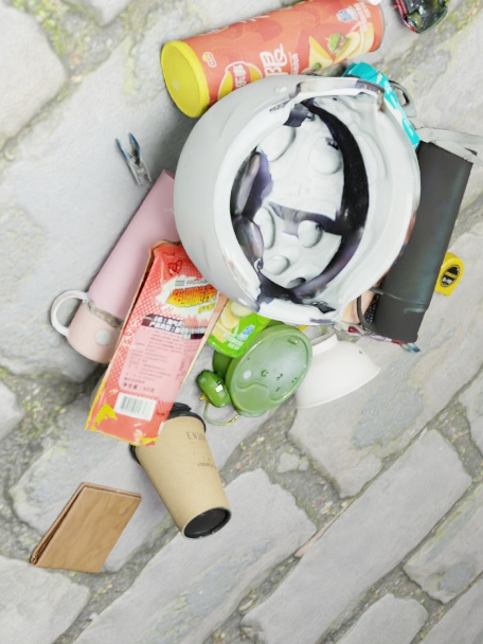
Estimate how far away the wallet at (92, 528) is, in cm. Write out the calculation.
Edges: (29, 562), (140, 496)
Actual size parallel to the image plane ≈ 15.3 cm
Size in the image = sqrt((140 - 29)^2 + (562 - 496)^2) = 129 px
Focal length ≈ 970 px
Distance from the camera = focal length * actual size / size in the image = 970 * 15.3 / 129 = 115.0 cm
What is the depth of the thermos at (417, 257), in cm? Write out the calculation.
Edges: (449, 151), (385, 337)
Actual size parallel to the image plane ≈ 23.7 cm
Size in the image = sqrt((449 - 385)^2 + (337 - 151)^2) = 197 px
Distance from the camera = focal length * actual size / size in the image = 970 * 23.7 / 197 = 116.7 cm
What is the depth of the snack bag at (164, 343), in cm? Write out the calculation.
Edges: (181, 245), (108, 436)
Actual size parallel to the image plane ≈ 19.9 cm
Size in the image = sqrt((181 - 108)^2 + (436 - 245)^2) = 204 px
Distance from the camera = focal length * actual size / size in the image = 970 * 19.9 / 204 = 94.6 cm
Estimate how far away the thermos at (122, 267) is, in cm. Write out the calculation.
Edges: (172, 174), (71, 347)
Actual size parallel to the image plane ≈ 19.8 cm
Size in the image = sqrt((172 - 71)^2 + (347 - 174)^2) = 200 px
Distance from the camera = focal length * actual size / size in the image = 970 * 19.8 / 200 = 96.0 cm
